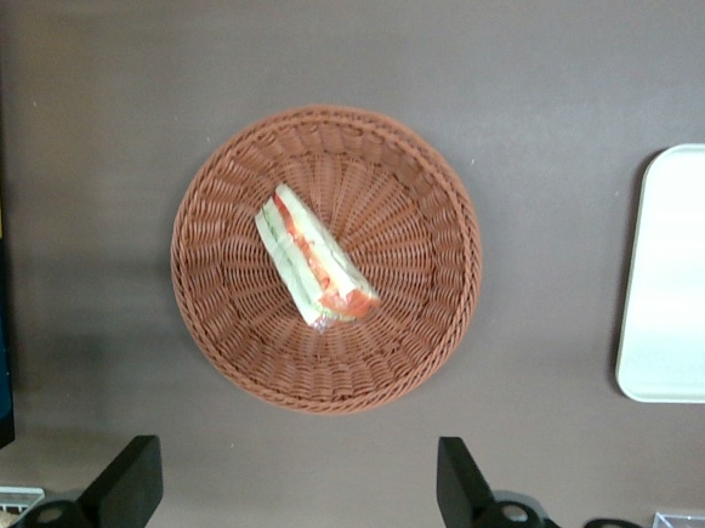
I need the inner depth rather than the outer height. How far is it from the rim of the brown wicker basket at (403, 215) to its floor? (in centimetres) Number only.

4.5

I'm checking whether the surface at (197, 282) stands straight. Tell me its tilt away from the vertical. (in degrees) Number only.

37

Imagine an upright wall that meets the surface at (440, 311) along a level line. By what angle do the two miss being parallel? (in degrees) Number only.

36

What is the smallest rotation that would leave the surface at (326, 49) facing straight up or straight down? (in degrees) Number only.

0

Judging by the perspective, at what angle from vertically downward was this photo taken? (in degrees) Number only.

8

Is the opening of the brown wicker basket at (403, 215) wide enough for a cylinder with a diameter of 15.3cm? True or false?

true

